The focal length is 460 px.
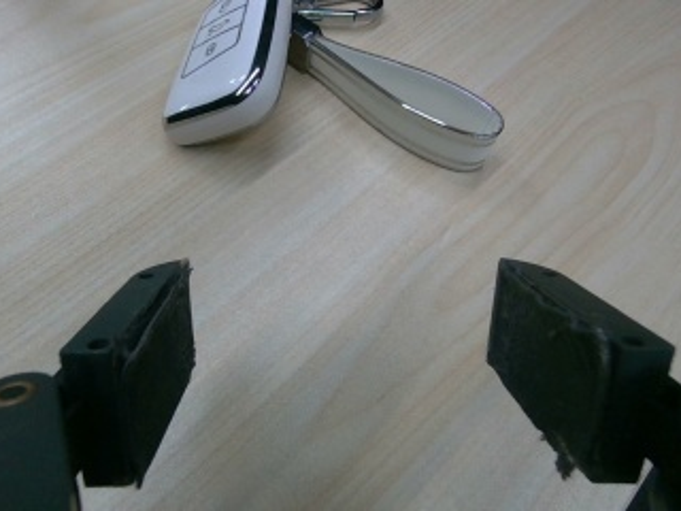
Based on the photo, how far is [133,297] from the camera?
0.078 m

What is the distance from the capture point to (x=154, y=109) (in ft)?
0.524

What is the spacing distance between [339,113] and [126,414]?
132 millimetres

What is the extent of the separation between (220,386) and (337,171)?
79 millimetres

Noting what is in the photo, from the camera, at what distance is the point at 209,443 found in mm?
110

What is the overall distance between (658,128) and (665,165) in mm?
18

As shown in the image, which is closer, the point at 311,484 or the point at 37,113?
the point at 311,484

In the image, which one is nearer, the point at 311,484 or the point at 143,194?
the point at 311,484

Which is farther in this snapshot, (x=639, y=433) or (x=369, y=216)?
(x=369, y=216)

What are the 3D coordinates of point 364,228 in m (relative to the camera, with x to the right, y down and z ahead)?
(0.007, -0.008, 0.146)

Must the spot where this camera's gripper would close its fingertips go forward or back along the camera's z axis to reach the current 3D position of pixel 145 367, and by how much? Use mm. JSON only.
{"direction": "back", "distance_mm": 42}

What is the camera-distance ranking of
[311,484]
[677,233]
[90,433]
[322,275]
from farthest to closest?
[677,233] > [322,275] > [311,484] > [90,433]

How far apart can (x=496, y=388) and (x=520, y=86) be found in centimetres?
12.1

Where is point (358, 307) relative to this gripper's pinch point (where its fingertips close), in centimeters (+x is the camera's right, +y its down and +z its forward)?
(0.3, 0.8, 2.0)

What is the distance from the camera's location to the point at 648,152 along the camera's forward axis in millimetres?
176

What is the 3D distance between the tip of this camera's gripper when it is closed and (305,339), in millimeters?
24

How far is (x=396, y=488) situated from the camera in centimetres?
11.1

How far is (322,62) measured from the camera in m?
0.166

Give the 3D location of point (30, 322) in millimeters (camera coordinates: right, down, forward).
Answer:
(-84, 18, 118)

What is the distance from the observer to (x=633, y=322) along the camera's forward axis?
2.87 inches

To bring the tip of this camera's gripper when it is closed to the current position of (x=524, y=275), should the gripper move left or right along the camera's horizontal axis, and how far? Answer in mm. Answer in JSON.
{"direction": "right", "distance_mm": 33}

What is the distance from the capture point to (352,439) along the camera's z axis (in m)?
0.115

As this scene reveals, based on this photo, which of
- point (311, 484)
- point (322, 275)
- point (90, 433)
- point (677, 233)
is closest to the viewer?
point (90, 433)

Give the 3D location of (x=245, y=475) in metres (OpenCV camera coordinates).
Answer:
(-0.023, 0.053, 0.108)

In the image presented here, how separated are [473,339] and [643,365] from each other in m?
0.066

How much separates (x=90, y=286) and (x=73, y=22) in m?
0.121

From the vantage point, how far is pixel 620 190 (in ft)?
0.543
